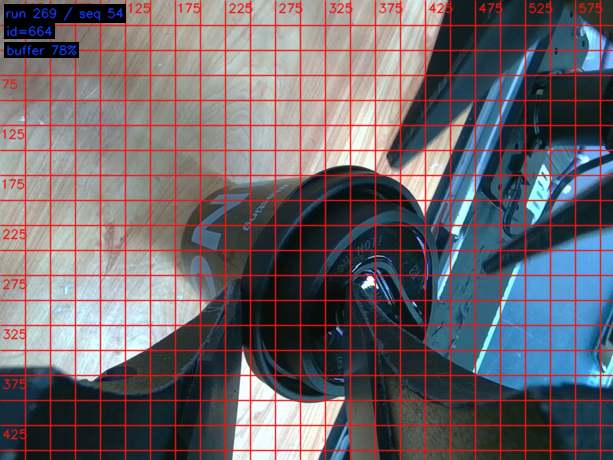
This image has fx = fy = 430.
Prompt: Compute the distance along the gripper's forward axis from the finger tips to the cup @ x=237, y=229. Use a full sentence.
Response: The fingertips would come level with the cup @ x=237, y=229 after a forward move of 2.5 centimeters.

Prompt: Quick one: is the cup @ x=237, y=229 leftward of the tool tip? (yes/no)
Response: yes

